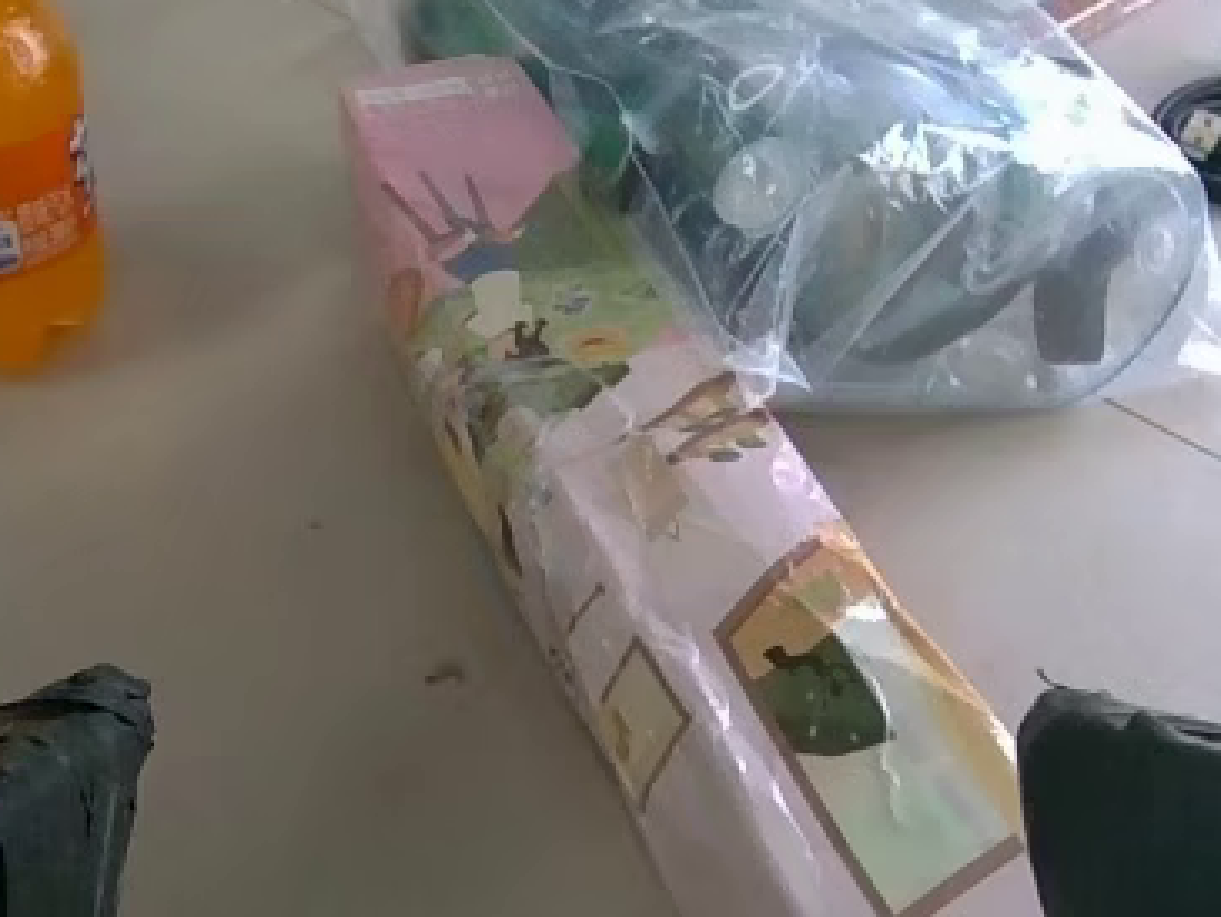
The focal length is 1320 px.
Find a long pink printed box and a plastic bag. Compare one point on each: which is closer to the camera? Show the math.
Long pink printed box: at (817, 774), depth ≈ 19.2 cm
Plastic bag: at (908, 205), depth ≈ 26.9 cm
Depths: 19.2 < 26.9
Answer: long pink printed box
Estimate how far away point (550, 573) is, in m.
0.24
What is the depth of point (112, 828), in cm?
9.3
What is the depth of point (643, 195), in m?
0.28
